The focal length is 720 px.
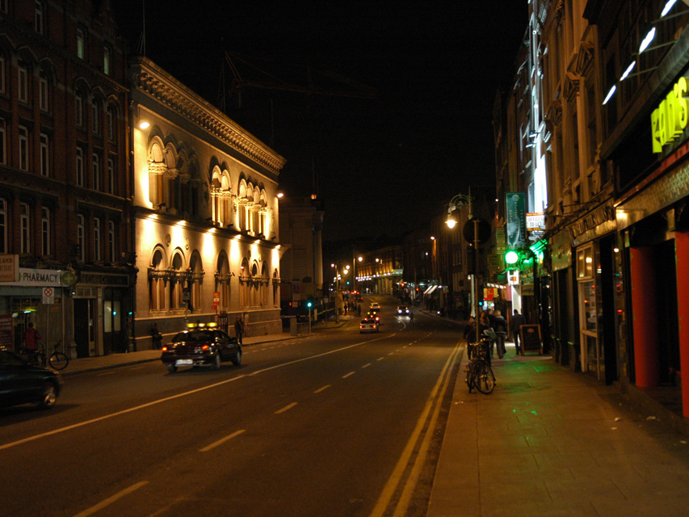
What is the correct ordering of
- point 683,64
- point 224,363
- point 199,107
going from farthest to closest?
point 199,107
point 224,363
point 683,64

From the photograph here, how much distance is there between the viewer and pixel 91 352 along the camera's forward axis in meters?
35.8

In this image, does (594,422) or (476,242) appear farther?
(476,242)

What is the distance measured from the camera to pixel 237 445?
1086 cm

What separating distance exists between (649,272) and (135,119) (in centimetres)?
3287

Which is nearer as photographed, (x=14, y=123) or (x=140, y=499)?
(x=140, y=499)

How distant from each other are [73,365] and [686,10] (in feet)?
89.5

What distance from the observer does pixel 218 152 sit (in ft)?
177

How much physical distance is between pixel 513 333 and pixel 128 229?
21234 mm

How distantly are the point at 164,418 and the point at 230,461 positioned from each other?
4.36m

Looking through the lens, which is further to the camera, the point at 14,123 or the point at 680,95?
the point at 14,123

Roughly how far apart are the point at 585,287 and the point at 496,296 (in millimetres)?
34416

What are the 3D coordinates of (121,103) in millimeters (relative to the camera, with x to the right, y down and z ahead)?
(-12056, -8364, 39190)

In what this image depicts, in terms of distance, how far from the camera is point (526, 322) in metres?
33.4

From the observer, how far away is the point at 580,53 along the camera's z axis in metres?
19.0

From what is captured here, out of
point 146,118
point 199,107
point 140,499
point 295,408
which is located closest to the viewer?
point 140,499

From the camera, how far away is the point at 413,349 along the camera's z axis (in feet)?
123

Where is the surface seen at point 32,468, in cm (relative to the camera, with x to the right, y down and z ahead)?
(-398, 268, 925)

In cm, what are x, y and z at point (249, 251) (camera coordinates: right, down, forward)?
(-805, -58, 6116)

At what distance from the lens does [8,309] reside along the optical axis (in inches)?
1150

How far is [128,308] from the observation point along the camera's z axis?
3906cm

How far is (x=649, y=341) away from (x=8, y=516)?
11.2 m

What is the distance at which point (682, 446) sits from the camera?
31.5 feet
